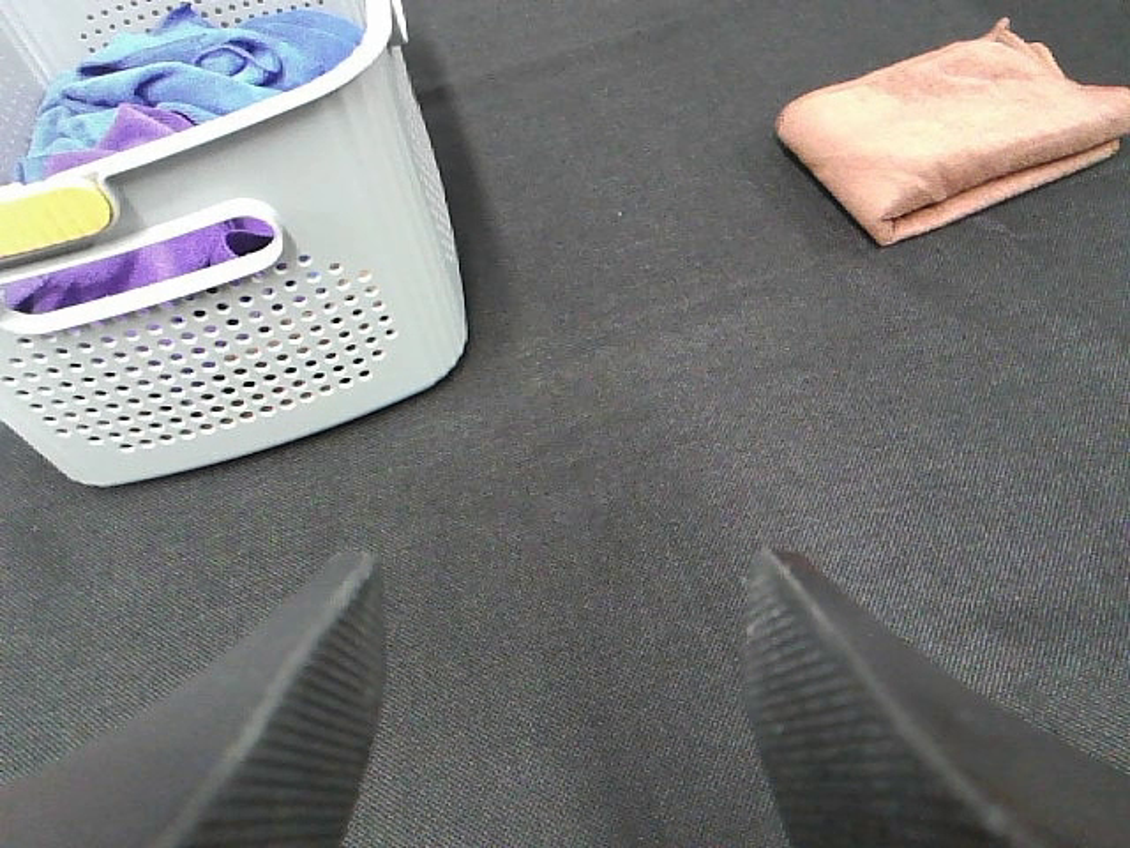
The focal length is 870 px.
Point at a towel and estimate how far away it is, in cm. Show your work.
Pixel: (954, 128)
Edge pixels: (819, 181), (1078, 83)
Size in pixels = sqrt((1078 - 819)^2 + (181 - 83)^2) = 277 px
Physical size ≈ 16.7 cm
Distance from the camera = focal length * physical size / size in pixels = 870 * 16.7 / 277 = 52.5 cm
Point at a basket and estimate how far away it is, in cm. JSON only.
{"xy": [265, 334], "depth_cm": 40.1}
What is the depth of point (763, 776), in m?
0.330
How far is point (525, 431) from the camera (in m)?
0.451
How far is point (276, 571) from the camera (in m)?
0.421
